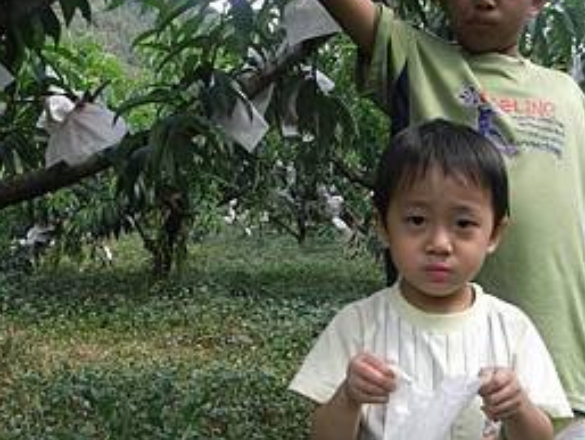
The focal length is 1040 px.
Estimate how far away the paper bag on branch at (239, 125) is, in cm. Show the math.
Endpoints: (221, 116), (255, 149)
Real size ≈ 8.5 cm
Size in the image = √((255 - 221)² + (149 - 116)²) = 47 px
Depth = focal length · real size / size in the image = 1040 · 8.5 / 47 = 188.1 cm
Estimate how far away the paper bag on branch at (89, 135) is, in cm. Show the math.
Endpoints: (44, 125), (127, 126)
Real size ≈ 15.8 cm
Size in the image = √((127 - 44)² + (126 - 125)²) = 83 px
Depth = focal length · real size / size in the image = 1040 · 15.8 / 83 = 198.0 cm
